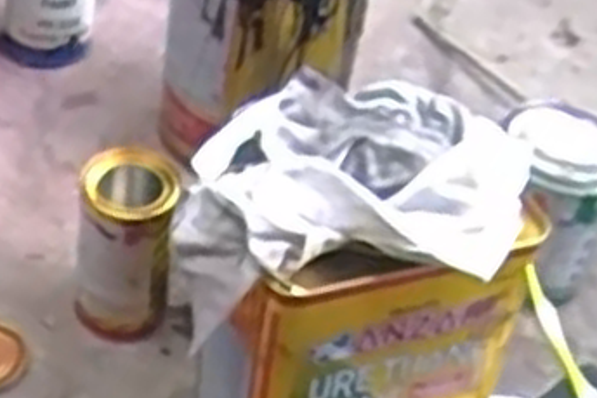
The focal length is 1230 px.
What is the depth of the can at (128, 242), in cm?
88.7
